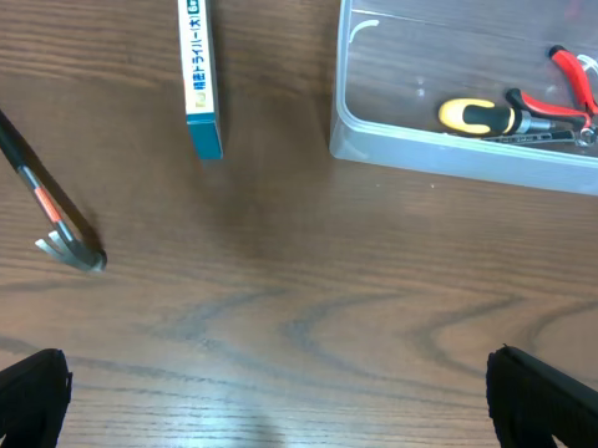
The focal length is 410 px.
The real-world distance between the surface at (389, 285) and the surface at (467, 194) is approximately 118 mm.
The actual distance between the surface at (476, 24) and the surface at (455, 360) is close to 339 mm.
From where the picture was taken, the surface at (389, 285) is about 363 mm away.
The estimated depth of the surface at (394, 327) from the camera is 356 mm.
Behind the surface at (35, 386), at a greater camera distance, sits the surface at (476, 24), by 346 mm.
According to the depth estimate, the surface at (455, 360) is 358 mm from the camera.
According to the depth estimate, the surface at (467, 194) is 388 mm from the camera.
